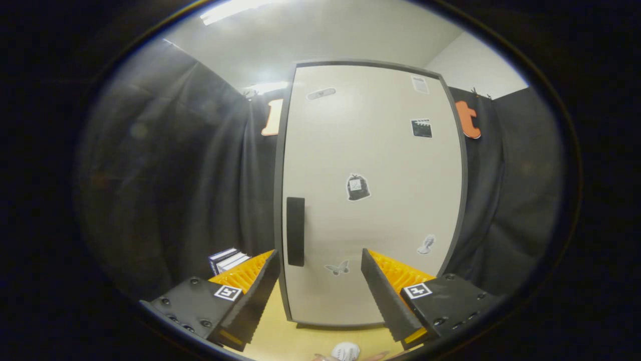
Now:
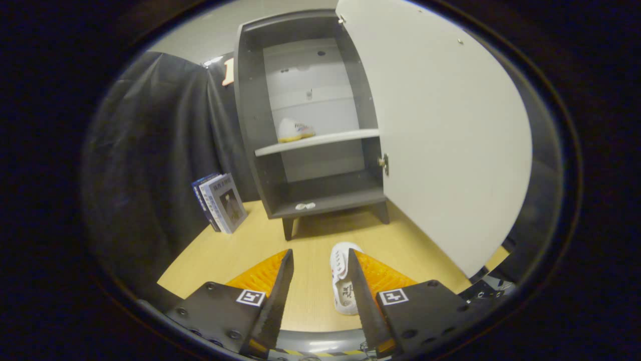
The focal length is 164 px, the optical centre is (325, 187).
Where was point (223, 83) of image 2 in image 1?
[263, 132]
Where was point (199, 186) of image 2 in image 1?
[215, 263]
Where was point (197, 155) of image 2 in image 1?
[219, 209]
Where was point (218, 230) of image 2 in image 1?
hidden
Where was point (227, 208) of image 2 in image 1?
hidden
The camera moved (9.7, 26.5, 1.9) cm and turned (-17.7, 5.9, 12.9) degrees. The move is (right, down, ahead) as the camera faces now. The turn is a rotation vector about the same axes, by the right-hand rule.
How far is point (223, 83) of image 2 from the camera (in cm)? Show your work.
Match in image 1: (263, 132)
Lens distortion: too large to triangulate
Estimated depth ≈ 70.6 cm
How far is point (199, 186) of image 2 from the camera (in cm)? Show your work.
Match in image 1: (215, 263)
Lens distortion: too large to triangulate
Estimated depth ≈ 49.1 cm
